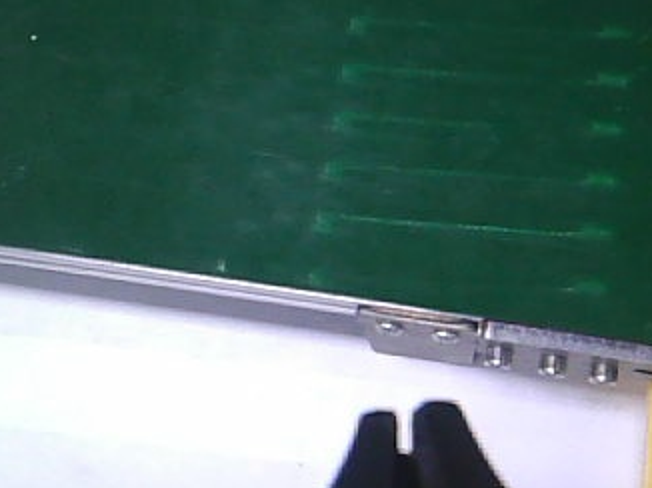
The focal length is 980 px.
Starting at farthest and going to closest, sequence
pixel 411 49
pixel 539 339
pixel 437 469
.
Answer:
pixel 411 49 > pixel 539 339 > pixel 437 469

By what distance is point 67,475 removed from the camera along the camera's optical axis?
1.090ft

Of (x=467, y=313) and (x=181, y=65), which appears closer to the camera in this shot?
(x=467, y=313)

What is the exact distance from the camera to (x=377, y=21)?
283 mm

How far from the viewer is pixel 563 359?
261 millimetres

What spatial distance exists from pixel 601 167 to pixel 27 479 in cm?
20.9

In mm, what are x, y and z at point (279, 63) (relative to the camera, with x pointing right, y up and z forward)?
(-13, 52, 283)

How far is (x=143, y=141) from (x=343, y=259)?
0.066 m

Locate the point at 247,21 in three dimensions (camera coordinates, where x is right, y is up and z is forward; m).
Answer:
(-0.023, 0.065, 0.287)

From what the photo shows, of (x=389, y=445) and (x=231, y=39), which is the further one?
(x=231, y=39)

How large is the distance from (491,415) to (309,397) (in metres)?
0.060

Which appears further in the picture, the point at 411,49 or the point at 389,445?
the point at 411,49

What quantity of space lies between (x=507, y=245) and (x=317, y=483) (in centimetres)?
11.0

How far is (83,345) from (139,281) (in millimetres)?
80

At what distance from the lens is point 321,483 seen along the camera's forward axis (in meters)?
0.322

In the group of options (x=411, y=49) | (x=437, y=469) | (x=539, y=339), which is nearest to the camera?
(x=437, y=469)

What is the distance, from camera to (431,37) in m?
0.280

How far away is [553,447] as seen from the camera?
31.7 cm

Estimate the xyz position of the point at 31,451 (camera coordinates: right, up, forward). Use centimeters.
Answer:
(-9.6, -6.8, 33.6)

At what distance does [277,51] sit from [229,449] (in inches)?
5.18

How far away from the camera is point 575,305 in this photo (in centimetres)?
25.8

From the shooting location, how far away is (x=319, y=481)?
0.323m

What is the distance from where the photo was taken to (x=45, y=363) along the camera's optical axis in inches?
13.48
